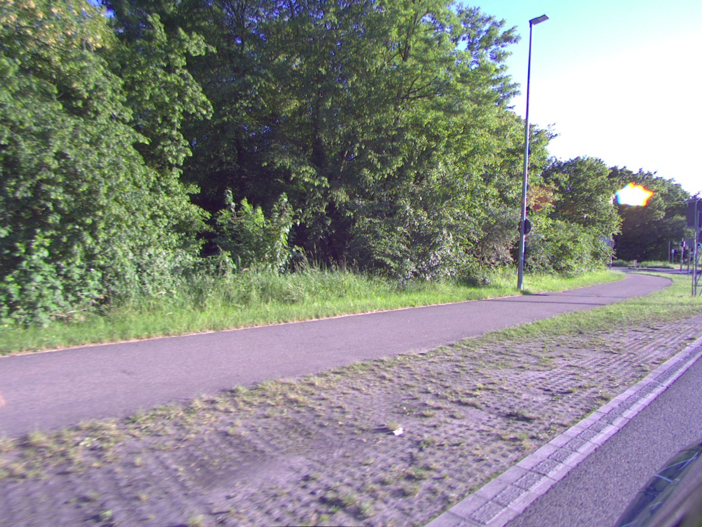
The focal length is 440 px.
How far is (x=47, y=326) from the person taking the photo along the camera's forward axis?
6378 mm

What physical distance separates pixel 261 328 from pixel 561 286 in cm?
1518

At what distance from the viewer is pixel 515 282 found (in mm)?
18296

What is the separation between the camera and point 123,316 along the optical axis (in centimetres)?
735

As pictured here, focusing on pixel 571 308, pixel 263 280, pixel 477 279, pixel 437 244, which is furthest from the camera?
pixel 477 279

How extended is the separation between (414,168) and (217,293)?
1069 cm

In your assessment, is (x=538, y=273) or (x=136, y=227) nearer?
(x=136, y=227)

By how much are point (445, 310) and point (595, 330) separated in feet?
10.3

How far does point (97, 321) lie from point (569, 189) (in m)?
29.5

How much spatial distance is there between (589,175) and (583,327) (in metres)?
23.6

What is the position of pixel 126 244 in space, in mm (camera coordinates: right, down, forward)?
(-4528, -359, 8453)

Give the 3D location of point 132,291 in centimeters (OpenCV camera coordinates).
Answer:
(-406, 50, 779)

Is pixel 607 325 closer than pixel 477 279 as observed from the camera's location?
Yes

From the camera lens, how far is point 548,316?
11.1 m

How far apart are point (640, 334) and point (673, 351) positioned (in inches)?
64.5

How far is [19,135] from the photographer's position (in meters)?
6.88

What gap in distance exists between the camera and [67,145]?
7275 millimetres

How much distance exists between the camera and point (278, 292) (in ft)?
33.8

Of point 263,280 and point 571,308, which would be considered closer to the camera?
point 263,280

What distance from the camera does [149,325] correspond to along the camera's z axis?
7063 mm

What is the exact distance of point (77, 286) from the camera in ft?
23.0

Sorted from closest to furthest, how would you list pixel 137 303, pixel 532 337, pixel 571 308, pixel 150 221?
pixel 137 303, pixel 532 337, pixel 150 221, pixel 571 308

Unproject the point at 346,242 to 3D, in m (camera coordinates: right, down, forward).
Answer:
(-0.20, -0.82, 17.53)
